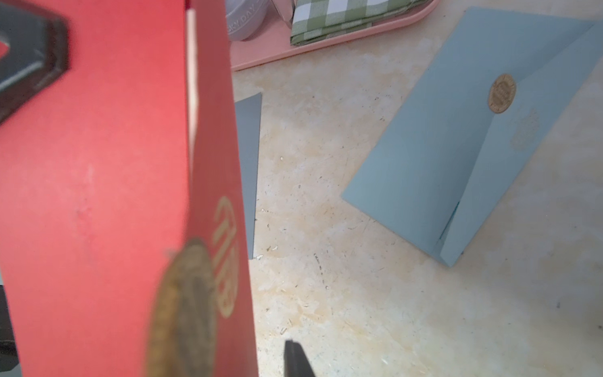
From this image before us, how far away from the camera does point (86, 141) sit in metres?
0.065

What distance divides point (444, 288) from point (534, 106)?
6.03 inches

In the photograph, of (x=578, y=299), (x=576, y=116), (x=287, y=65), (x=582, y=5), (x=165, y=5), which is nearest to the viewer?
(x=165, y=5)

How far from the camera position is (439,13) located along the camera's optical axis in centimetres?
30.8

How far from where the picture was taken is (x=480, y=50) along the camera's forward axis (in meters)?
0.280

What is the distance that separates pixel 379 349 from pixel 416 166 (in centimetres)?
15.3

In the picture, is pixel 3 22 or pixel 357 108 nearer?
pixel 3 22

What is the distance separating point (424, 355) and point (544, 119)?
197 millimetres

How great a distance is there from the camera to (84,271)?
6.5cm

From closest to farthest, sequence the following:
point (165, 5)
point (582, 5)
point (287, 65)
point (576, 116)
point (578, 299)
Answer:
point (165, 5) → point (578, 299) → point (576, 116) → point (582, 5) → point (287, 65)

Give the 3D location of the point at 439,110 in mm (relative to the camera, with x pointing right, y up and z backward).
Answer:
(127, 68, -276)

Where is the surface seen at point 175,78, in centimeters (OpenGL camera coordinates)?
(-3.0, 2.4, -6.2)

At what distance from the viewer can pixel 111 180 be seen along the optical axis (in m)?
0.064

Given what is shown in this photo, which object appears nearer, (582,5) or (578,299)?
(578,299)

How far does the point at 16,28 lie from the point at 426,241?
0.882 feet

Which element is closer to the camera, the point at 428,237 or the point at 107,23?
the point at 107,23

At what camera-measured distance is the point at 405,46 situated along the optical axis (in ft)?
1.020

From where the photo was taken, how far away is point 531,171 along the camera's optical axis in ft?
0.770

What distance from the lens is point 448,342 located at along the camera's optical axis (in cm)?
21.9

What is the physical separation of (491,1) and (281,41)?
0.231 meters

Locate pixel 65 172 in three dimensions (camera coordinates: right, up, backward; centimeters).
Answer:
(-6.4, 0.4, -6.6)

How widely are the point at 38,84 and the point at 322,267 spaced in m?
0.246

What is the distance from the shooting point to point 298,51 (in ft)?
1.177
